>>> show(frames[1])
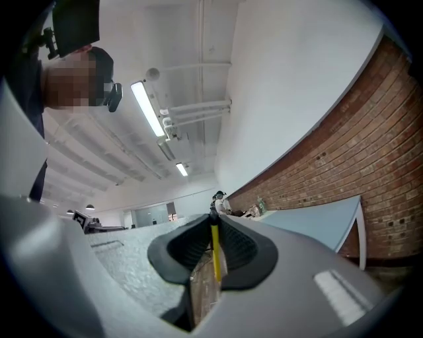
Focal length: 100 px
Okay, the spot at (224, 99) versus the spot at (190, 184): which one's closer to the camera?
spot at (224, 99)
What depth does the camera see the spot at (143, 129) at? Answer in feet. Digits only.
7.1
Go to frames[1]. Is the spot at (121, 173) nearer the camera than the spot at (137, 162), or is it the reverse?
spot at (137, 162)
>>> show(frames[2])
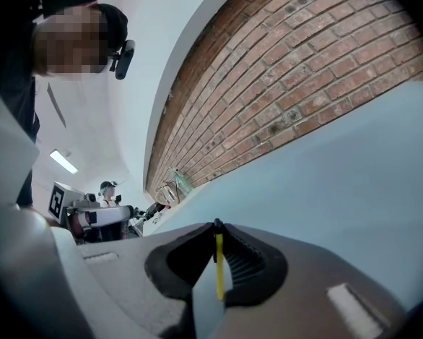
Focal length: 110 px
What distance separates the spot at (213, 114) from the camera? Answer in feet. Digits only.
1.8
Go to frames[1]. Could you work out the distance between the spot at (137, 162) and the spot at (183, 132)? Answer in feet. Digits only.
6.8
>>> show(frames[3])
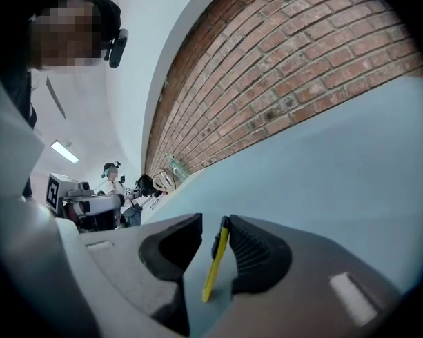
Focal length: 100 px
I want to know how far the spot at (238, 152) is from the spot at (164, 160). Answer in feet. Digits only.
3.5
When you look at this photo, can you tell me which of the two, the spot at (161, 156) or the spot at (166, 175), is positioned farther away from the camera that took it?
spot at (161, 156)
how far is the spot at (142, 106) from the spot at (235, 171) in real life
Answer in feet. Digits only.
2.8
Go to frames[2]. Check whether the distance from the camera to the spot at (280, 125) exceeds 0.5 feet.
yes
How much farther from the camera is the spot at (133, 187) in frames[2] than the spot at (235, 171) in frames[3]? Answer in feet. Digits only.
9.1
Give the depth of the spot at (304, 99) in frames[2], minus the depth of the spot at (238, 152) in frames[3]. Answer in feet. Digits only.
-0.9
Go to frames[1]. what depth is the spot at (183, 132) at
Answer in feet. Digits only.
8.3
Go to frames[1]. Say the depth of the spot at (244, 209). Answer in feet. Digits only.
9.0
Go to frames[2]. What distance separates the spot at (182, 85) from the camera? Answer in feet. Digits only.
1.9
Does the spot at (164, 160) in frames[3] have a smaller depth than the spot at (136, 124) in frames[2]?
no
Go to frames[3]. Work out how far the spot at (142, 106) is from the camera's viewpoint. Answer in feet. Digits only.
2.2
